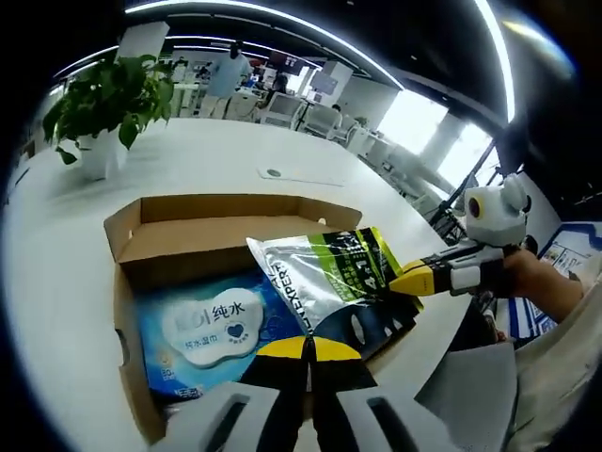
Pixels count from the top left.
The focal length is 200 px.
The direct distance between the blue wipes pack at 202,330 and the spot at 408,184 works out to 3.15 m.
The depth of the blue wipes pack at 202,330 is 0.16 m.
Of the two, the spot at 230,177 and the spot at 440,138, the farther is the spot at 440,138.
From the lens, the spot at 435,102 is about 3.04 m away.
